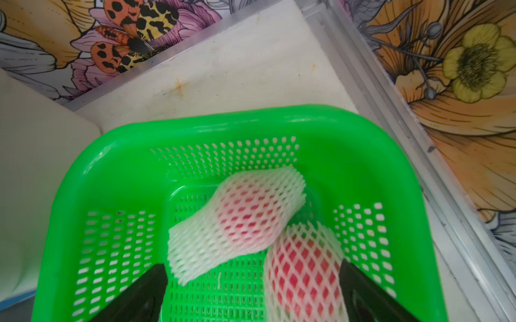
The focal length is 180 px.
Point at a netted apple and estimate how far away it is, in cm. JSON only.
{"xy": [245, 214], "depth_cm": 14.6}
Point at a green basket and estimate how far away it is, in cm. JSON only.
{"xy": [349, 131], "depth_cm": 12.6}
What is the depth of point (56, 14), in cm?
22.7
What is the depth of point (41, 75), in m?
0.277
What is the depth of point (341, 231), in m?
0.174
